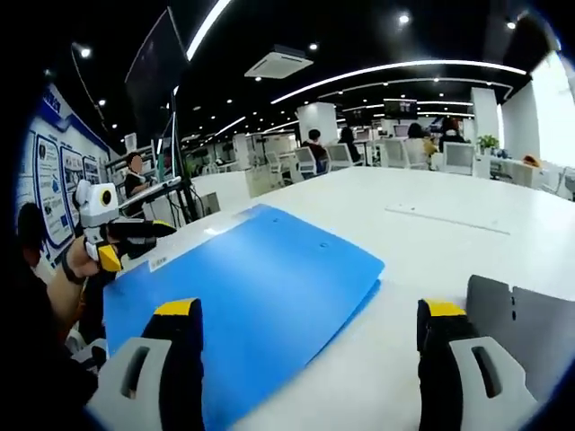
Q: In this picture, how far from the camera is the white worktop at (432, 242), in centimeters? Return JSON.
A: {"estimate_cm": 25.6}
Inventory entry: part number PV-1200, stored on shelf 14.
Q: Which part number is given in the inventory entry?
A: The part number is PV-1200.
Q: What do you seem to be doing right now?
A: You seem to be reaching over the table with your gripper open, probably to handle the blue folder.
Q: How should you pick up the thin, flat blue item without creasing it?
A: Grip it gently by one edge and lift it slowly, keeping it as flat as you can.
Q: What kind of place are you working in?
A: You are in a large open-plan office with a dark ceiling and bright strip lights.
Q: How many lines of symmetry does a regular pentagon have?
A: A regular pentagon has five lines of symmetry.
